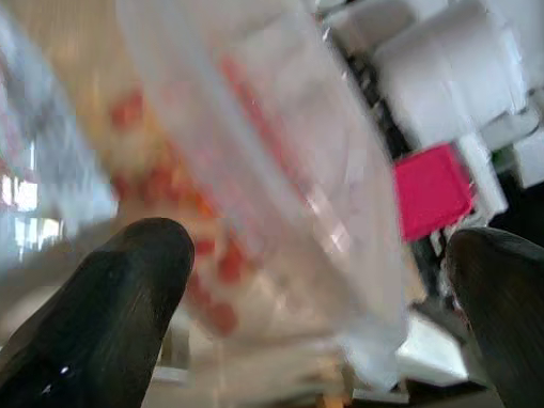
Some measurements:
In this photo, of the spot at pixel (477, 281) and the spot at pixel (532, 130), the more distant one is the spot at pixel (532, 130).
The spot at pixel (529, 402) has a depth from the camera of 69 mm.
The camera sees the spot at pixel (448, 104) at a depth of 634 mm.
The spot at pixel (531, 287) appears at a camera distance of 70 mm.
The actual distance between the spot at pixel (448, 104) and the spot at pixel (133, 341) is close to 655 mm.
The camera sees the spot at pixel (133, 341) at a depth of 70 mm.
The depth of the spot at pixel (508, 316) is 76 mm.
